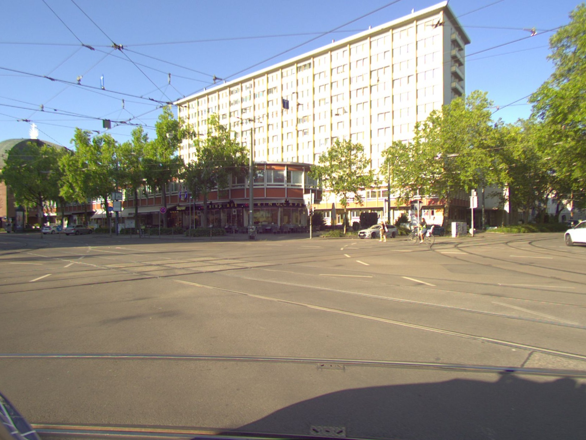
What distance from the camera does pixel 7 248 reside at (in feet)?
31.9

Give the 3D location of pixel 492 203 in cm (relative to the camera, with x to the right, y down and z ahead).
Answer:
(4064, -323, 7489)

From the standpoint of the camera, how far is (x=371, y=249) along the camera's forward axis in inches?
404

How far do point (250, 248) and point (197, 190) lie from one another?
3896 centimetres

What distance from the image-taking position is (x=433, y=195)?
209ft

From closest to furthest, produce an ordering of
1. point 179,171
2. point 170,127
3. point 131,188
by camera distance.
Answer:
point 170,127
point 179,171
point 131,188

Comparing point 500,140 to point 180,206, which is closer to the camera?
point 500,140

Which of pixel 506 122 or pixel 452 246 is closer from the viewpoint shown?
pixel 452 246

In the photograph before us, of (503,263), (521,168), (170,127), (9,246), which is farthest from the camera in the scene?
(521,168)

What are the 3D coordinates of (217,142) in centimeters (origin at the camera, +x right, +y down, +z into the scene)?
(-822, -812, 3926)

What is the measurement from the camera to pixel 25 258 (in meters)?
7.70

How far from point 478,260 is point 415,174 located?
42.2 m

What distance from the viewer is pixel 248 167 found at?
41.7 meters

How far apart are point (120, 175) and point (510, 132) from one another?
55.3m

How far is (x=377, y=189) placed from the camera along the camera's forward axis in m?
68.0

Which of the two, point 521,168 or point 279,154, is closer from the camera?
point 279,154

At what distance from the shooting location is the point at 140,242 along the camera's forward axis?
11.7m

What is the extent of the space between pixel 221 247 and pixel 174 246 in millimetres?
1320

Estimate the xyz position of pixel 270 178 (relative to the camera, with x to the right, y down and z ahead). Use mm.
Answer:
(-2538, -4508, 41235)

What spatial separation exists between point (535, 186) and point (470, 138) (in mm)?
27830

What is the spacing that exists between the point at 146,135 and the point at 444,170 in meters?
39.2

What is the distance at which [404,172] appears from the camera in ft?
154

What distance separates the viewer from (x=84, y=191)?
72.9 metres
